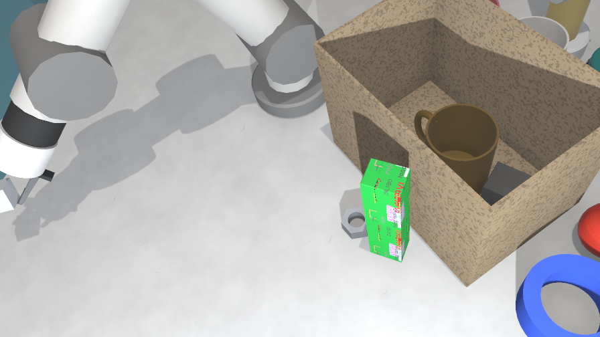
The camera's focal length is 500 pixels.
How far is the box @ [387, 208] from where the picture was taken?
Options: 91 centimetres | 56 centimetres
56 centimetres
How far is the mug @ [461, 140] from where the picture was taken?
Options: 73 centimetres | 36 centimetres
73 centimetres
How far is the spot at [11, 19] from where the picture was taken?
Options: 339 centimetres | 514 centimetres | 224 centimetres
224 centimetres
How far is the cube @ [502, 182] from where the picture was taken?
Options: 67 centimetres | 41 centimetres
67 centimetres
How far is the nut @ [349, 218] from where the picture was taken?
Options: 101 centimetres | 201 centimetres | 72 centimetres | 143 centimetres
72 centimetres
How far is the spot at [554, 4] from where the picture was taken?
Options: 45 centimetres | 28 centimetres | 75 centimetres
75 centimetres
